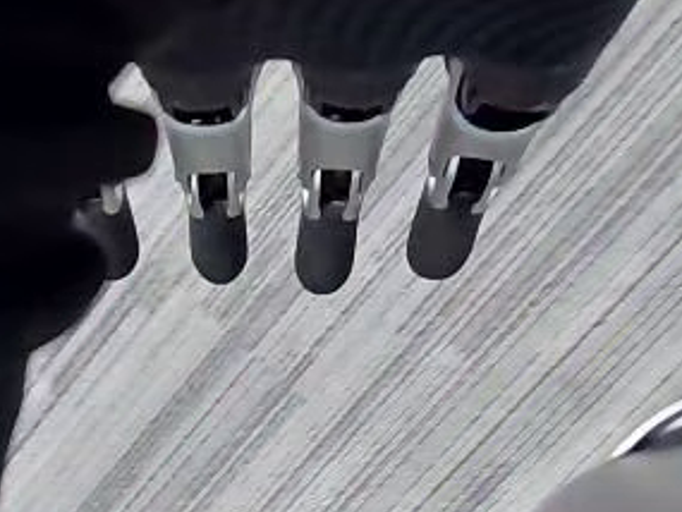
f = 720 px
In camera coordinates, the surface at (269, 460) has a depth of 65.8 cm.
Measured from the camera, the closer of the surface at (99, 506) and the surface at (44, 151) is the surface at (44, 151).
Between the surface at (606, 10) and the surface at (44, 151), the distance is 6.8 cm.
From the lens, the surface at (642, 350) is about 62.0 cm away.
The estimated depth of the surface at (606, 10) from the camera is 9.7 cm.
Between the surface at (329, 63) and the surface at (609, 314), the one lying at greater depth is the surface at (609, 314).
